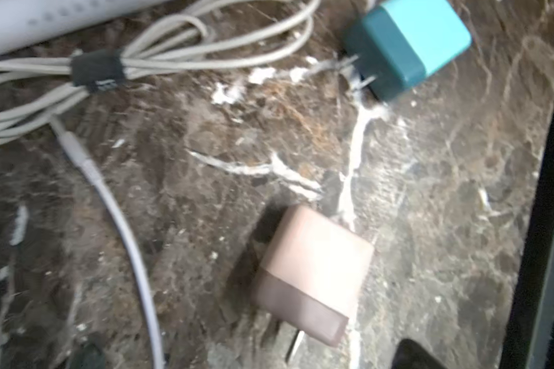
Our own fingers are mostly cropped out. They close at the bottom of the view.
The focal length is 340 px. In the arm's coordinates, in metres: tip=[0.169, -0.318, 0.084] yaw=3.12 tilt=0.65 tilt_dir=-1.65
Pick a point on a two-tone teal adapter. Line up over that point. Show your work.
Two-tone teal adapter: pixel (409, 36)
Where the gripper would land: (235, 301)
Gap right in the picture ≈ 0.083 m
Gap up in the picture ≈ 0.117 m
Picture right, in the arm's axes = (cos(yaw), sin(yaw)) = (cos(3.12), sin(3.12)) = (-1.000, 0.022)
Picture up, in the arm's axes = (-sin(yaw), cos(yaw)) = (-0.022, -1.000)
Move = gap right · picture right + gap up · picture up = 0.083 · (-1.000, 0.022) + 0.117 · (-0.022, -1.000) = (-0.086, -0.115) m
New position = tip + move = (0.169, -0.318) + (-0.086, -0.115) = (0.083, -0.433) m
Distance to move = √((-0.086)² + (-0.115)²) = 0.144 m
Lined up before moving (within 0.02 m)? 0.144 ≥ 0.02, so no
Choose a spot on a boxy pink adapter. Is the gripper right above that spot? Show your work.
Boxy pink adapter: pixel (311, 272)
Where the gripper would land: (235, 301)
Gap right in the picture ≈ 0.032 m
Gap up in the picture ≈ 0.015 m
Picture right, in the arm's axes = (cos(yaw), sin(yaw)) = (cos(3.12), sin(3.12)) = (-1.000, 0.022)
Picture up, in the arm's axes = (-sin(yaw), cos(yaw)) = (-0.022, -1.000)
Move = gap right · picture right + gap up · picture up = 0.032 · (-1.000, 0.022) + 0.015 · (-0.022, -1.000) = (-0.032, -0.014) m
New position = tip + move = (0.169, -0.318) + (-0.032, -0.014) = (0.137, -0.332) m
Distance to move = √((-0.032)² + (-0.014)²) = 0.035 m
Lined up (within 0.02 m)? 0.035 ≥ 0.02, so no
